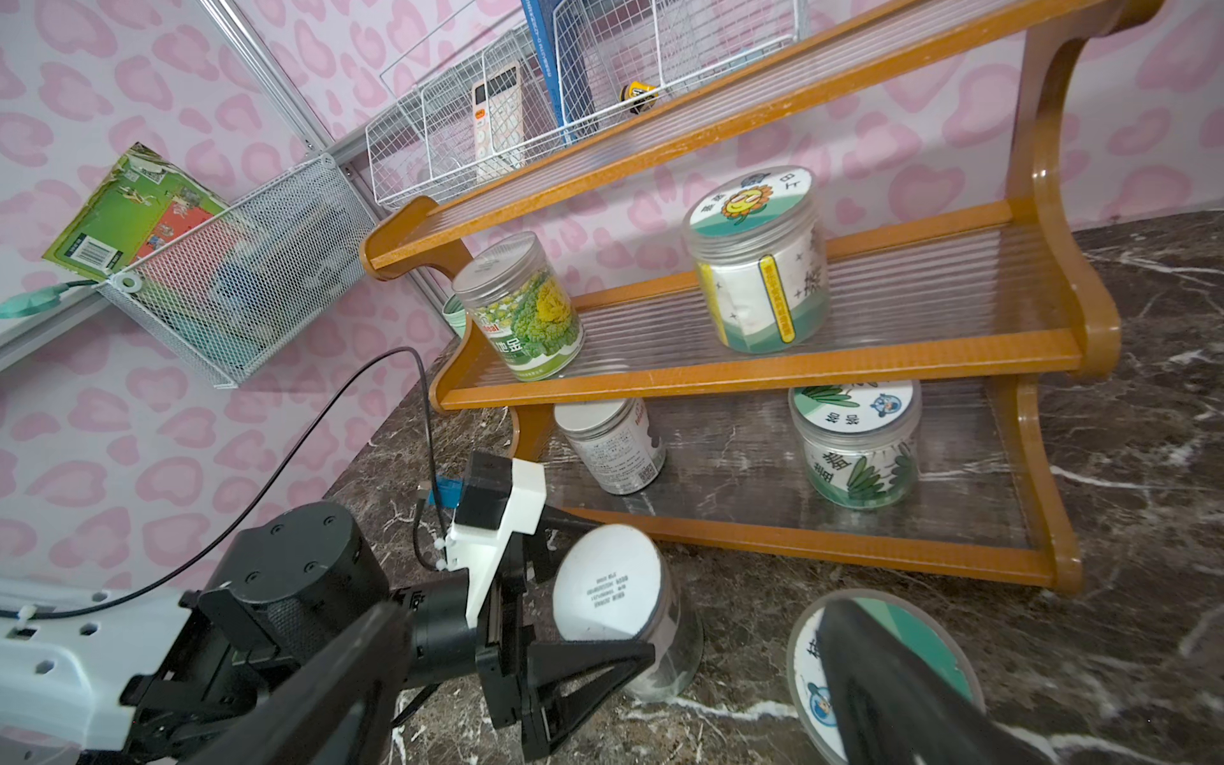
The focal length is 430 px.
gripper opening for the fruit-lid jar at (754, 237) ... 0.079m.
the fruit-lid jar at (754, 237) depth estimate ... 0.249m.
